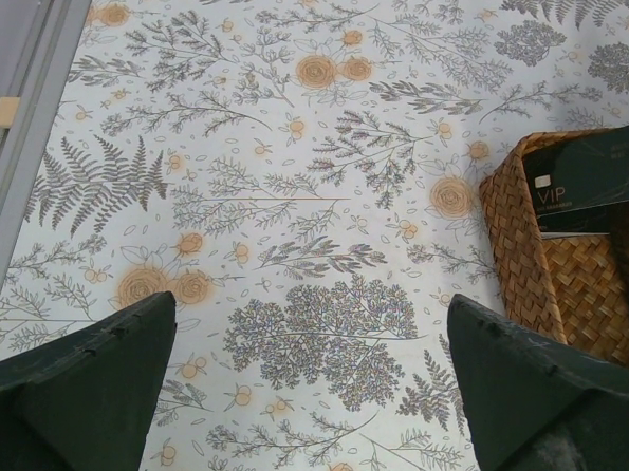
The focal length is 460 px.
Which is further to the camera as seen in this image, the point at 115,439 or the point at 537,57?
the point at 537,57

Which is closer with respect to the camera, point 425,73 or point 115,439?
point 115,439

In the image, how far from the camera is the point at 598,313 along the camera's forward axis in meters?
0.369

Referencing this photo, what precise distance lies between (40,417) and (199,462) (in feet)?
0.960

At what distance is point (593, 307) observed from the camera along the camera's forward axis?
0.370 m

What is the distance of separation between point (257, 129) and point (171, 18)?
165 mm

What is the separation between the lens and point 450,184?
40.9 cm

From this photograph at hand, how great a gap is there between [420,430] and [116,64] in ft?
1.433

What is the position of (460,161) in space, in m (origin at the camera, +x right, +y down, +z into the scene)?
(0.134, -0.068, 0.418)

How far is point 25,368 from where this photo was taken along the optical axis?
81mm

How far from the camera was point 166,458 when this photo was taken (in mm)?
332

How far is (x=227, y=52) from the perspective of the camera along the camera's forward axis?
45.9cm

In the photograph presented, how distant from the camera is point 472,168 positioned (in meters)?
0.415

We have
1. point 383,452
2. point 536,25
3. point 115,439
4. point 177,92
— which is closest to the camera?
point 115,439

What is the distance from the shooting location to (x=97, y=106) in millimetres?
437

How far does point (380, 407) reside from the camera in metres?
0.345

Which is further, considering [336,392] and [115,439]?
[336,392]

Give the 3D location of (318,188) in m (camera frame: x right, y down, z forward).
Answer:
(0.004, -0.042, 0.408)

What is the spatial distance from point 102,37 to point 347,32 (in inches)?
9.88

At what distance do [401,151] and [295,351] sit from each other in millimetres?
204

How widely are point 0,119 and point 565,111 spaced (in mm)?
562

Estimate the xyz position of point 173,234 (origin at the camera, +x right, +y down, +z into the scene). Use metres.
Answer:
(-0.121, 0.000, 0.392)

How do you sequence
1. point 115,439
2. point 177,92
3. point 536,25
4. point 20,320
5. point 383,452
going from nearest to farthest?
point 115,439
point 383,452
point 20,320
point 177,92
point 536,25
